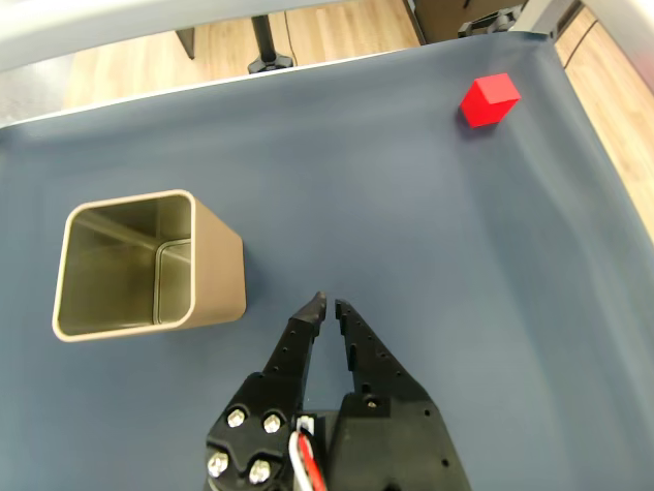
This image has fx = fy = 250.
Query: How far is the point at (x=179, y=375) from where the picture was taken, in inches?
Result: roughly 8.5 inches
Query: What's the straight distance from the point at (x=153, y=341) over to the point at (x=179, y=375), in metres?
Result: roughly 0.039 metres
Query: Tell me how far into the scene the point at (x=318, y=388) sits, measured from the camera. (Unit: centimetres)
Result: roughly 21.6 centimetres
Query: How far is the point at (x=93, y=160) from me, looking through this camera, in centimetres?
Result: roughly 27.2 centimetres
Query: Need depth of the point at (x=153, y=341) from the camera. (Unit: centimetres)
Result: roughly 22.4 centimetres
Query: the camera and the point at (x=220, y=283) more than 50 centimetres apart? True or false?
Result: false
